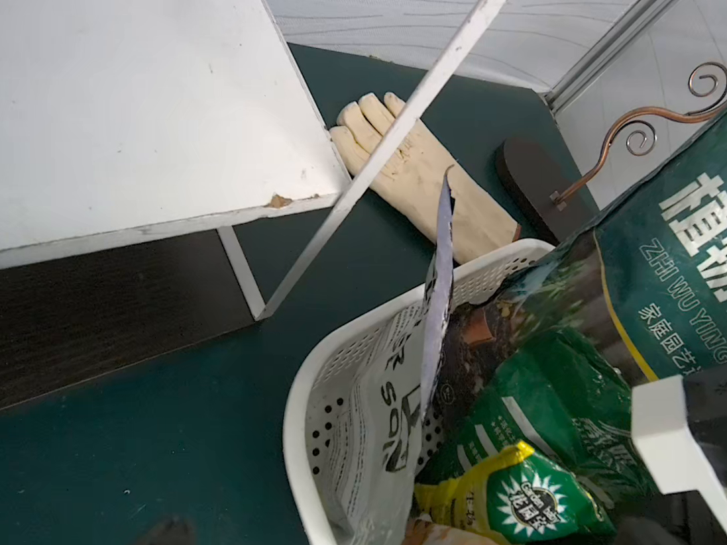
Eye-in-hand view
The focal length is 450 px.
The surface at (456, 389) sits 0.35 m from the camera.
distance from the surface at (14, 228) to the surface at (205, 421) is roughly 0.19 m
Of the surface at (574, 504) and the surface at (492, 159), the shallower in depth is the surface at (574, 504).
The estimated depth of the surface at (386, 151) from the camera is 0.20 m.
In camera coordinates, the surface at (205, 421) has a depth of 0.31 m.
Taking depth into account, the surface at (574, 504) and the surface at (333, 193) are 0.20 m apart.
